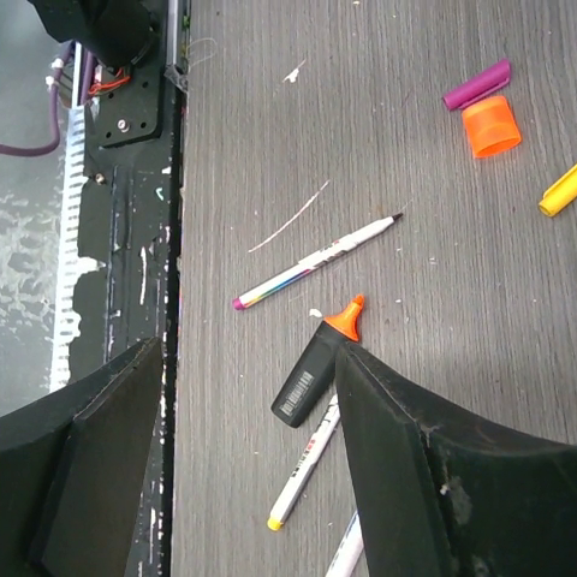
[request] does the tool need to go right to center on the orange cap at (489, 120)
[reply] yes
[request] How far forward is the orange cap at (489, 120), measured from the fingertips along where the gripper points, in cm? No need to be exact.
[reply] 18 centimeters.
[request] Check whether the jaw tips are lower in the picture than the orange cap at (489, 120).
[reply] Yes.
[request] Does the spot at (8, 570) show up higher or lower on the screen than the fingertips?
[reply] Lower.
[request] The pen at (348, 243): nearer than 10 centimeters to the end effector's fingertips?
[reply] no
